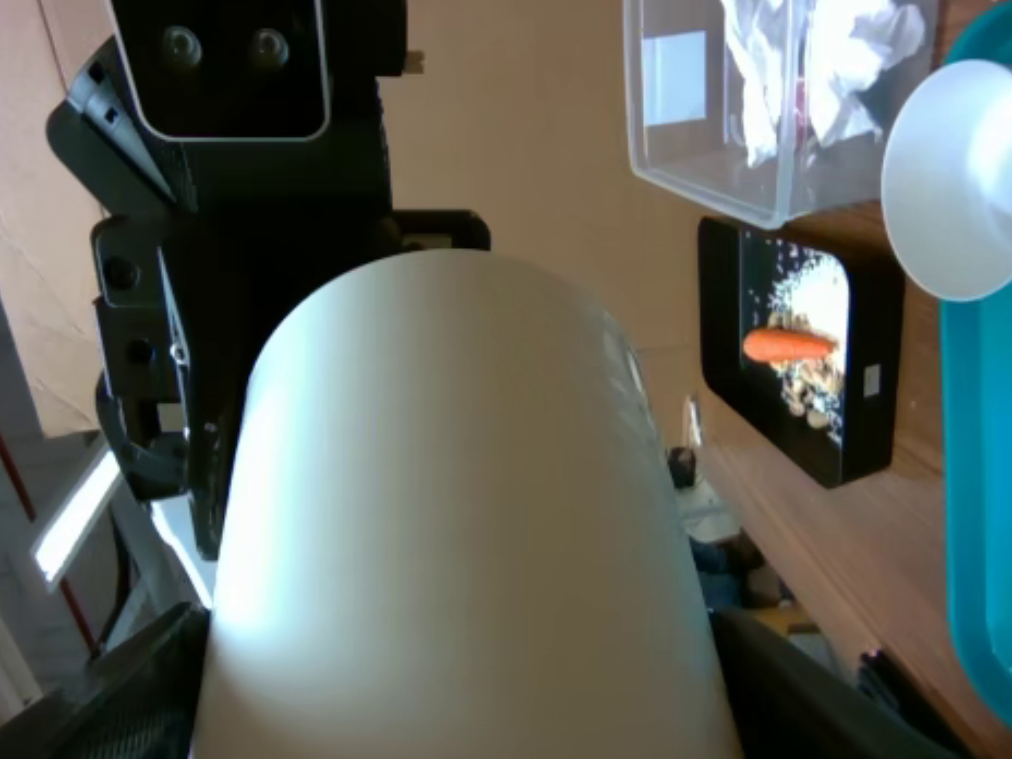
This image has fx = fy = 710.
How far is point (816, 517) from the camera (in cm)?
65.5
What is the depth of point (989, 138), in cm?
38.4
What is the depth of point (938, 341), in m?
0.460
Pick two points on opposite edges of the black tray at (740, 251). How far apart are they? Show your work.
Real size ≈ 19.1 cm
Opposite edges: (786, 453), (803, 238)
Apparent size = sqrt((803 - 786)^2 + (453 - 238)^2) = 216 px
